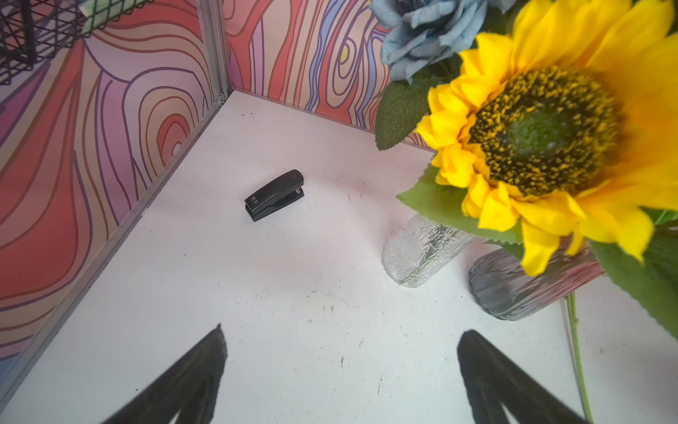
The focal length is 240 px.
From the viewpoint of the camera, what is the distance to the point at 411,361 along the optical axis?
33.1cm

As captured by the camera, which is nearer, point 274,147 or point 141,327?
point 141,327

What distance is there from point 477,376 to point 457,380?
1.059ft

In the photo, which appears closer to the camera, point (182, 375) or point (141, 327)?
point (182, 375)

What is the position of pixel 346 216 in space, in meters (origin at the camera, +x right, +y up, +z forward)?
(0.012, -0.013, 0.439)

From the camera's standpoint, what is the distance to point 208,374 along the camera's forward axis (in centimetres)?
8.4

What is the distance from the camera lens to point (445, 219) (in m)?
0.114

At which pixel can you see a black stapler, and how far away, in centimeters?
[275,195], 38.2 centimeters

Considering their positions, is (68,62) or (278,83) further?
(278,83)

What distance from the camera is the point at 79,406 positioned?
238 millimetres

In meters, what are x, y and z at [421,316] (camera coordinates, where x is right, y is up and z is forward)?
(0.126, -0.158, 0.369)

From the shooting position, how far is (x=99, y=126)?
12.21 inches

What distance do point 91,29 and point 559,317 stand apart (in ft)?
2.611

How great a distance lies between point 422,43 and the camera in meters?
0.145

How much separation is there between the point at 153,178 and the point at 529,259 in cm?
54.1

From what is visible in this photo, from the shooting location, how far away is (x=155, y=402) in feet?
0.202

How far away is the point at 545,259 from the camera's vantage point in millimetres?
87

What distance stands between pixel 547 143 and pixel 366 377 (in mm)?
318
